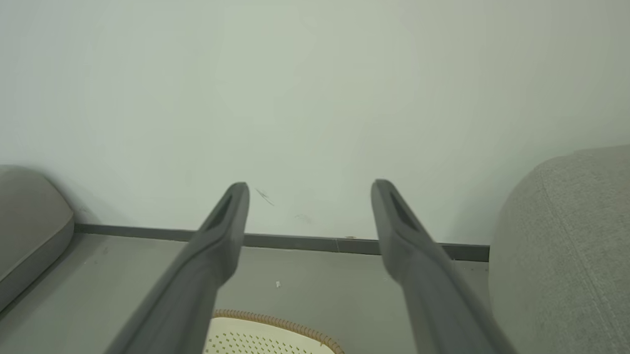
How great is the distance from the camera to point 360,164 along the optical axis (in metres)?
0.566

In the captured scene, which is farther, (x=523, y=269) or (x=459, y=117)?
(x=459, y=117)

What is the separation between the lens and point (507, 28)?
0.389 metres

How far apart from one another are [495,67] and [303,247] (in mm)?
518

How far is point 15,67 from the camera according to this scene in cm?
65.8

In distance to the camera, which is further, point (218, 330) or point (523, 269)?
point (218, 330)

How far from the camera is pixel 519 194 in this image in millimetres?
372

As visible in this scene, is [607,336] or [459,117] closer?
[607,336]

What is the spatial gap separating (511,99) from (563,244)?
0.236m

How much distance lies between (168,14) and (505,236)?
0.589 m

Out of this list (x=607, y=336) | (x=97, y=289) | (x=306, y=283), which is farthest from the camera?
(x=97, y=289)

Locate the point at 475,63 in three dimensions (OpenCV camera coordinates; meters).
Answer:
(0.213, -0.150, 0.423)

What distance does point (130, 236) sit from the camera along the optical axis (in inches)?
37.70

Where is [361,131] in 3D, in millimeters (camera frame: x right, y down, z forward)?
(77, -76, 526)

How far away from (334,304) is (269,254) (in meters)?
0.225

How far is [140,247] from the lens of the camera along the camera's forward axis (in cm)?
90.4

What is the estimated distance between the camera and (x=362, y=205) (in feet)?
2.031

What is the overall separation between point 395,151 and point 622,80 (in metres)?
0.293

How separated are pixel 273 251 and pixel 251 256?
56mm

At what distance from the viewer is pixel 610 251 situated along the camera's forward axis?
9.47 inches

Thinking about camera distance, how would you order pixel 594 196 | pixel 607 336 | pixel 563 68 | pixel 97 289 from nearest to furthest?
1. pixel 607 336
2. pixel 594 196
3. pixel 563 68
4. pixel 97 289

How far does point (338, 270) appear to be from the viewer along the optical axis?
0.683 m

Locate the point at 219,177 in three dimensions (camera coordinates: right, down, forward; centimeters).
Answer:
(-21.3, 0.1, 68.6)
